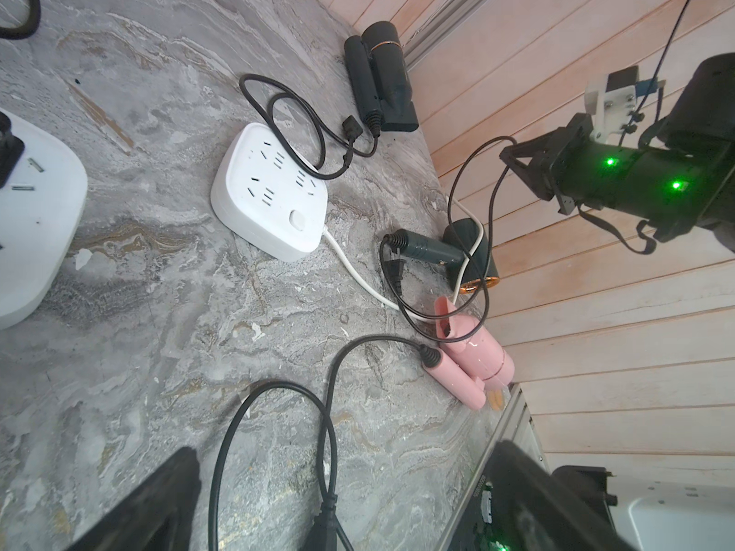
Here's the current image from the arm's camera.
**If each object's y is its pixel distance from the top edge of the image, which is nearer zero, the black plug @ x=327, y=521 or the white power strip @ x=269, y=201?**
the white power strip

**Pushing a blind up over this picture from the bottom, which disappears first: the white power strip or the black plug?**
the black plug

